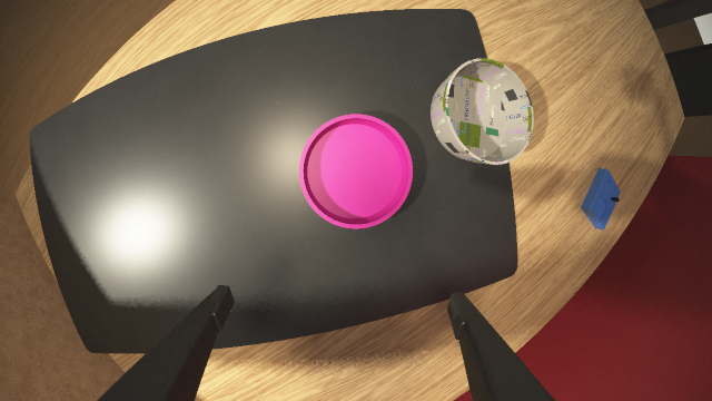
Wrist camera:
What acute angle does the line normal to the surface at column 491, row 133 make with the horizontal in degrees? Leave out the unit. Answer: 90
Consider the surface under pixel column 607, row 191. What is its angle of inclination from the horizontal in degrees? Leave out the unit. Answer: 1
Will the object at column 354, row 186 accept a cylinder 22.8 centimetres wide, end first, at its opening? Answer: no
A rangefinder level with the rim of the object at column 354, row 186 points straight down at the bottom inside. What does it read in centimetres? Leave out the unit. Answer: 1.7
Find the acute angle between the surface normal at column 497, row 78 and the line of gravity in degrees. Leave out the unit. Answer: 85
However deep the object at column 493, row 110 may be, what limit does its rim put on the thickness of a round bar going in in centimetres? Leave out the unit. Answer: 11.0
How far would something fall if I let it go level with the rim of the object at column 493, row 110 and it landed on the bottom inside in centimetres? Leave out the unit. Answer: 4.6
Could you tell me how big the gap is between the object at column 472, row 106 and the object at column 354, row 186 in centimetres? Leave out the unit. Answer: 4.1
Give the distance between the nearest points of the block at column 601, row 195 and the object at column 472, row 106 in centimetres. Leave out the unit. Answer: 18.9
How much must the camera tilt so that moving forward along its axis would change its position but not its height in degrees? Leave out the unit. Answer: 80
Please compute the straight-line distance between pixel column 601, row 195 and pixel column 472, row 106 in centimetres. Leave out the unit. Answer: 26.9
